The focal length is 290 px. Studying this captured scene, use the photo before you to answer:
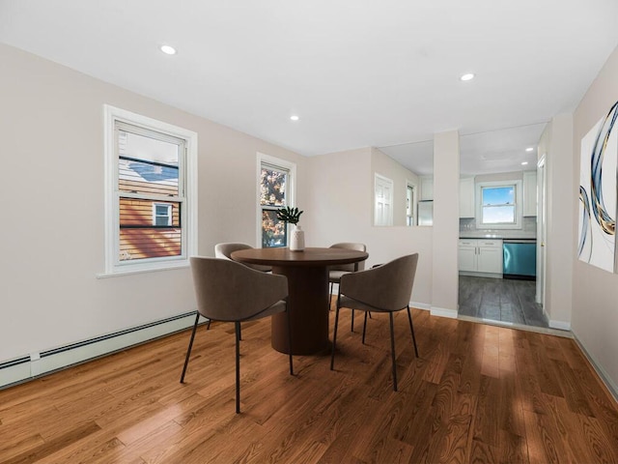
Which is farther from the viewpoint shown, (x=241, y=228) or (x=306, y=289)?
(x=241, y=228)

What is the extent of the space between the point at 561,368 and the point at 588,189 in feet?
4.81

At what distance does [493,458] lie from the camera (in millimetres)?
1382

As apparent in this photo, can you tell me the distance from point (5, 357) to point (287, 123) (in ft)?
10.6

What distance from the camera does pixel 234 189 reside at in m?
3.68

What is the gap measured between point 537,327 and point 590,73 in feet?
8.23

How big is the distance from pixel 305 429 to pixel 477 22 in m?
2.57

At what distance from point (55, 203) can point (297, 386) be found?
230 cm

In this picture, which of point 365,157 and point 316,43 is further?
point 365,157

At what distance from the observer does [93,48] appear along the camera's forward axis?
204 centimetres

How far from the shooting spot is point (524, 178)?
6312 mm

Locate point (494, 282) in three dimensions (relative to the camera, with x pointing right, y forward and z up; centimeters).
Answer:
(375, 578, -102)

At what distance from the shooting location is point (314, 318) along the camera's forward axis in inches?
99.6

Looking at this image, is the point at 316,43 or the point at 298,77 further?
the point at 298,77

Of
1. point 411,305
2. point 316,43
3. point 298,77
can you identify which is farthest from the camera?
point 411,305

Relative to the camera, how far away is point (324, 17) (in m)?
1.71

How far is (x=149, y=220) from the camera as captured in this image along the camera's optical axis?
2.93 metres

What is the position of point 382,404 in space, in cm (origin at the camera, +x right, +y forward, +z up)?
(47, 181, -109)

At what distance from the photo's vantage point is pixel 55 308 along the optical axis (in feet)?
7.29

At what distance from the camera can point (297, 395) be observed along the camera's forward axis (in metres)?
1.90

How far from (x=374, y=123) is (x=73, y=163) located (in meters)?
3.01

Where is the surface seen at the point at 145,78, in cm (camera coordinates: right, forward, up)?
(-140, 244, 131)

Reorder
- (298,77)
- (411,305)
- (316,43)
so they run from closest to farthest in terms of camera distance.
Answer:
(316,43), (298,77), (411,305)
